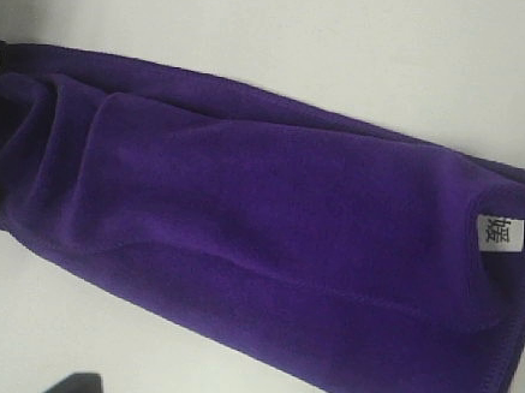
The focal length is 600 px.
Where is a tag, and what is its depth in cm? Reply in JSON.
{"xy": [501, 234], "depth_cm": 25.6}
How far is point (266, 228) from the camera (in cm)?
28.2
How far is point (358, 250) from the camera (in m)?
0.266
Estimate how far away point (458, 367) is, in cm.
25.8
